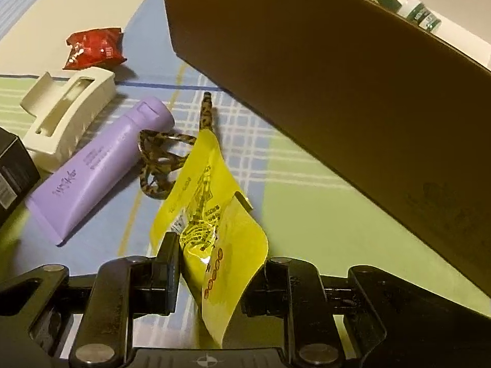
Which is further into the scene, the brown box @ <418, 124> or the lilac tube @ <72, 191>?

The lilac tube

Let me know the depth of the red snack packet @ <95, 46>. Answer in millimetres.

Approximately 288 mm

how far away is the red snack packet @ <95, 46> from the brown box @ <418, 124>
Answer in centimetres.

Approximately 23.9 cm

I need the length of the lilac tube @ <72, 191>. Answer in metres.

Approximately 0.111 m

